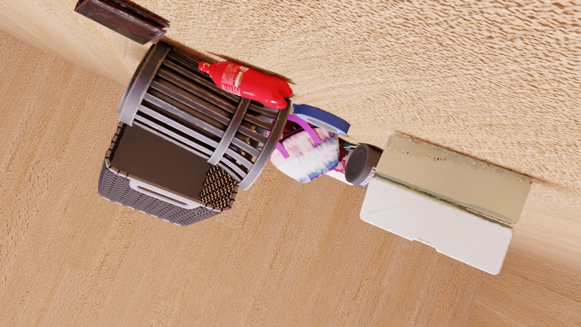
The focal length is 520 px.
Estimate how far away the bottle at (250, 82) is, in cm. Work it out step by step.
Edge pixels: (199, 63), (290, 96)
Actual size ≈ 13.3 cm
Size in the image = √((290 - 199)² + (96 - 63)²) = 97 px
Depth = focal length × actual size / size in the image = 520 × 13.3 / 97 = 71.3 cm
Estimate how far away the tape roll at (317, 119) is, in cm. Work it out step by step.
Edge pixels: (293, 108), (348, 129)
Actual size ≈ 9.9 cm
Size in the image = √((348 - 293)² + (129 - 108)²) = 59 px
Depth = focal length × actual size / size in the image = 520 × 9.9 / 59 = 87.3 cm
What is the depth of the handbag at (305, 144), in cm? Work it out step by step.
Edge pixels: (280, 139), (336, 166)
Actual size ≈ 11.9 cm
Size in the image = √((336 - 280)² + (166 - 139)²) = 62 px
Depth = focal length × actual size / size in the image = 520 × 11.9 / 62 = 99.8 cm
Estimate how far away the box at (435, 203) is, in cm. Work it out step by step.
Edge pixels: (375, 169), (517, 222)
Actual size ≈ 20.2 cm
Size in the image = √((517 - 375)² + (222 - 169)²) = 152 px
Depth = focal length × actual size / size in the image = 520 × 20.2 / 152 = 69.1 cm
